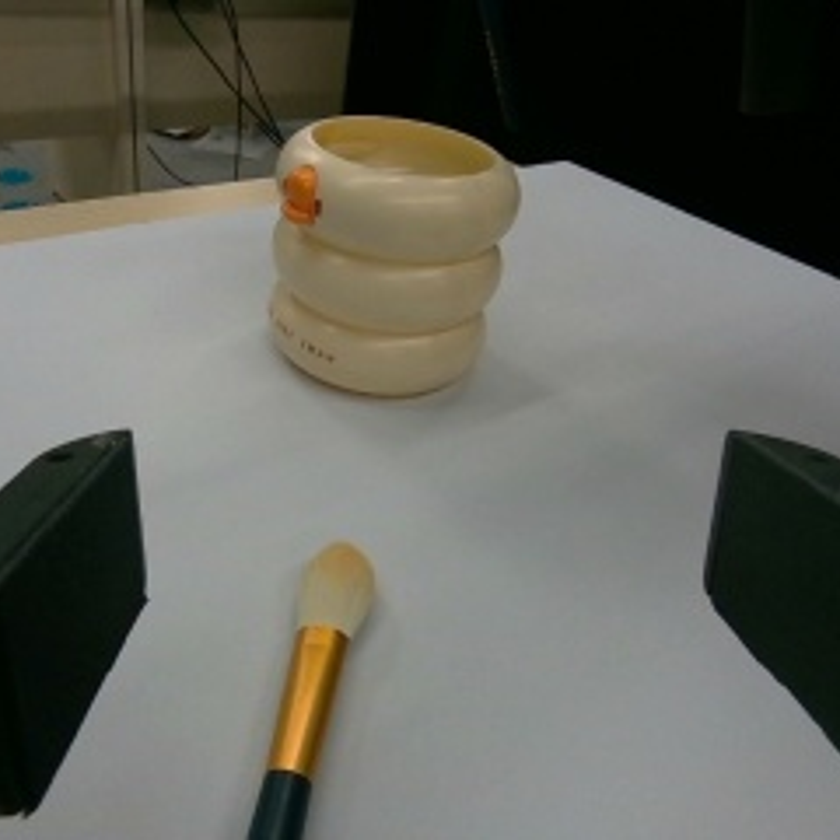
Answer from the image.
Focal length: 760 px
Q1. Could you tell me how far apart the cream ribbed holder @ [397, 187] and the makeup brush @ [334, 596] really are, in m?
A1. 0.153m

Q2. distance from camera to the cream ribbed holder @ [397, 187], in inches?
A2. 11.2in, roughly.

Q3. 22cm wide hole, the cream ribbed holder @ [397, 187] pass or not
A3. Yep.

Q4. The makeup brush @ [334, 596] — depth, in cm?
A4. Estimated at 23.2cm.

